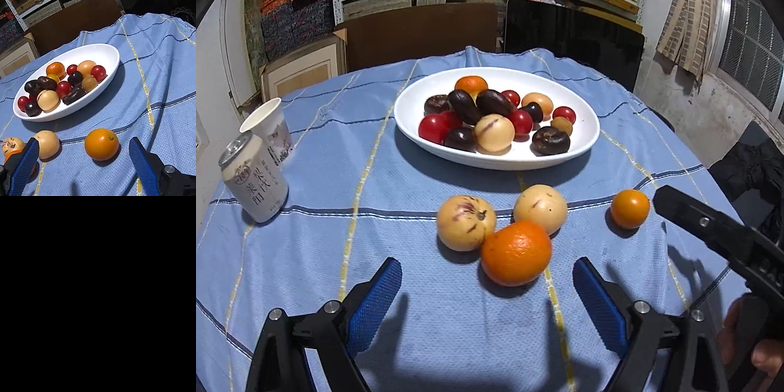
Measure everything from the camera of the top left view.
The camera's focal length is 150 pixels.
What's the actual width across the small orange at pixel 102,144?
4 centimetres.
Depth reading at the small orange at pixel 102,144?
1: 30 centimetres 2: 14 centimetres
2
